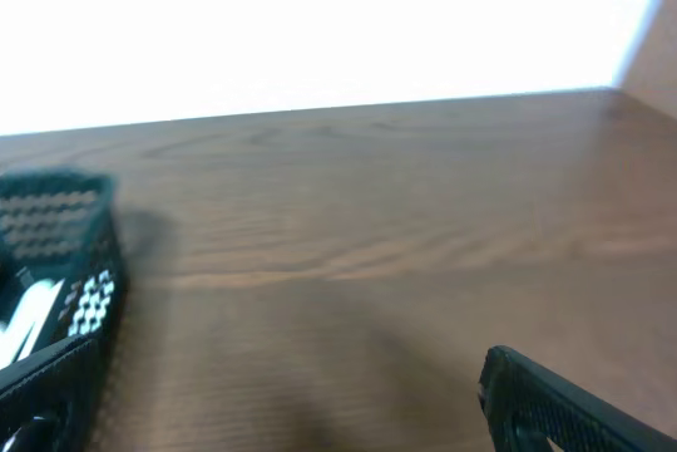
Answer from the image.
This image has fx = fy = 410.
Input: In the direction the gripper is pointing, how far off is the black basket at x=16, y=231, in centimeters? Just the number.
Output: 22.9
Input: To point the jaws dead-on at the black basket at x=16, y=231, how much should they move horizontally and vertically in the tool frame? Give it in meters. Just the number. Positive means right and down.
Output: [-0.226, 0.074]
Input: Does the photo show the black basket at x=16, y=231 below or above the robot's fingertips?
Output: above
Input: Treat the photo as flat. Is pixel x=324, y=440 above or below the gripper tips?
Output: below
